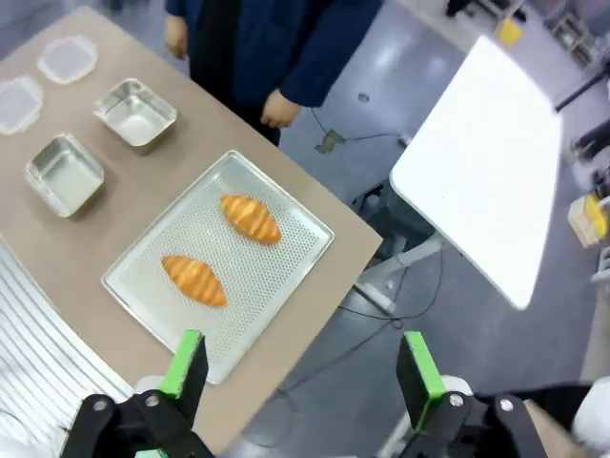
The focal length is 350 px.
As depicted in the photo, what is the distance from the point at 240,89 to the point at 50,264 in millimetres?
619

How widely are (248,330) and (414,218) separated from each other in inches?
38.85

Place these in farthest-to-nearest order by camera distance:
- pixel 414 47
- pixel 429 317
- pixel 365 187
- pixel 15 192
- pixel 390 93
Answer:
pixel 414 47 → pixel 390 93 → pixel 365 187 → pixel 429 317 → pixel 15 192

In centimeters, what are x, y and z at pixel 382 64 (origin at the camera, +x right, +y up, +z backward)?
(57.3, 127.9, -232.1)

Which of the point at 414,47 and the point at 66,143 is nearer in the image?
the point at 66,143

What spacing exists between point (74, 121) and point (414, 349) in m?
0.866

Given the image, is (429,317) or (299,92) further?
(429,317)

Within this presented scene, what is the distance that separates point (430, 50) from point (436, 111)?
6.997 ft

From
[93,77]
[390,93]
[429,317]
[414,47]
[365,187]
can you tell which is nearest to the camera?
[93,77]

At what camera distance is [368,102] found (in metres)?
2.133

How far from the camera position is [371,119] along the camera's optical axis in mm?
2088

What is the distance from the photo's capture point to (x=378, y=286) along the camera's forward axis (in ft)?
5.709

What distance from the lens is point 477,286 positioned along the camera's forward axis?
1.937 meters

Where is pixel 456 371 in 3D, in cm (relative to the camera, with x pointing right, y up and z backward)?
(85.1, -76.6, -173.2)

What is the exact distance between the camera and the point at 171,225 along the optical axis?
0.667m

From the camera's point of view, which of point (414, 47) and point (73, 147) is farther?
point (414, 47)

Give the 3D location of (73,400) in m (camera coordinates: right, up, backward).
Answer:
(-0.533, -0.377, -0.604)

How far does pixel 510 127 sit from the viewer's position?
3.722 ft

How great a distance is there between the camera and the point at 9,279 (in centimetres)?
63.1

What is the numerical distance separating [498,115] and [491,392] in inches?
63.48

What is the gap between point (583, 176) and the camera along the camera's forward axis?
113.23 inches

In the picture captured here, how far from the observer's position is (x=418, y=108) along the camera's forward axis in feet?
7.419

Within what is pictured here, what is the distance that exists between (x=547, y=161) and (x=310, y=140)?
124.8 centimetres
